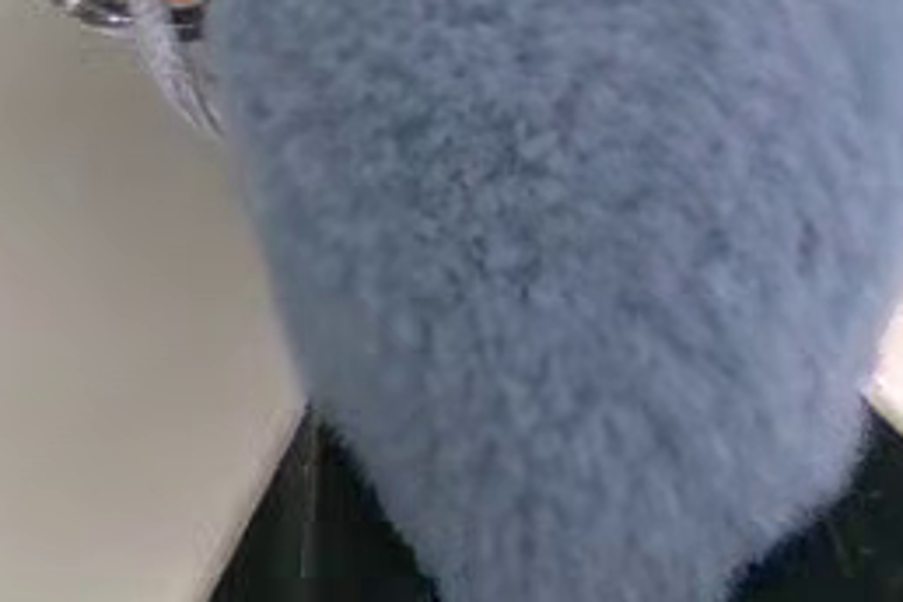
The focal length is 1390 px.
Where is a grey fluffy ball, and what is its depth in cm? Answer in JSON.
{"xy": [593, 99], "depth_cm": 6.1}
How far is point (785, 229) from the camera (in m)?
0.061
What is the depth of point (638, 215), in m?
0.060
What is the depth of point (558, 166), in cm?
6.1
